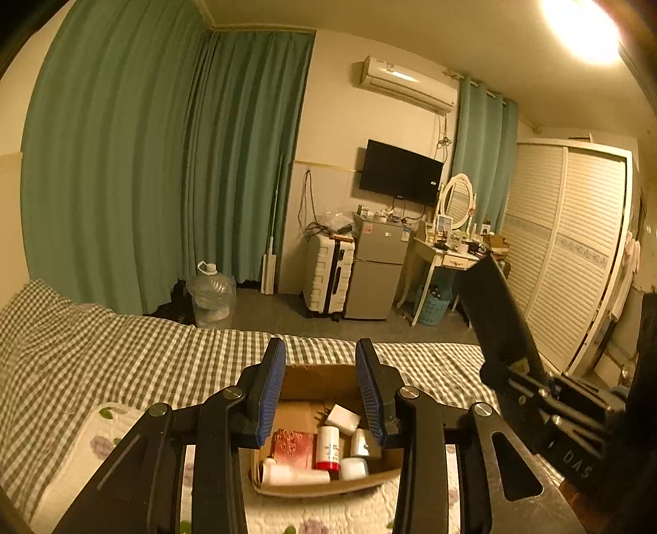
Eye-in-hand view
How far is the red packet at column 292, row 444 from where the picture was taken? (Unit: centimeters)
33.8 cm.
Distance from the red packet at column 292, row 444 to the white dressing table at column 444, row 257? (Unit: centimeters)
Somewhere around 181.5 cm.
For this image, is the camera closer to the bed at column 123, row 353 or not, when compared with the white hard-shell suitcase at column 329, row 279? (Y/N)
Y
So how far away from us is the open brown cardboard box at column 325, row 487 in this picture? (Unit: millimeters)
It's 224 mm away.
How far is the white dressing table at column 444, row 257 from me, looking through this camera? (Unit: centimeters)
Somewhere near 178.1 cm.
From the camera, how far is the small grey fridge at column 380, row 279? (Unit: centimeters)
190.1 cm from the camera.
